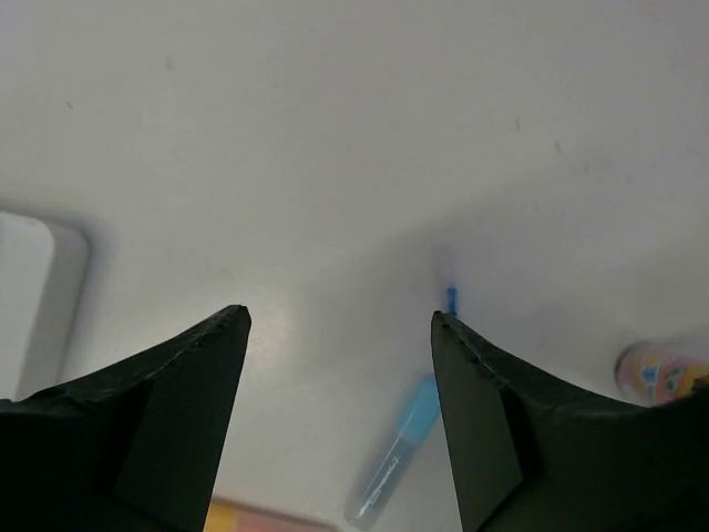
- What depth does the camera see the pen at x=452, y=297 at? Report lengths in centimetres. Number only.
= 33.9
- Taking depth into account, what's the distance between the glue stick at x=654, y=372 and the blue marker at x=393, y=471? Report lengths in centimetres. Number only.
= 19.8
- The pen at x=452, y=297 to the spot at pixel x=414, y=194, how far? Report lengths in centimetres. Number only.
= 8.6
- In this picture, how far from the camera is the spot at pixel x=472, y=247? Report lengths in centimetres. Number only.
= 34.4
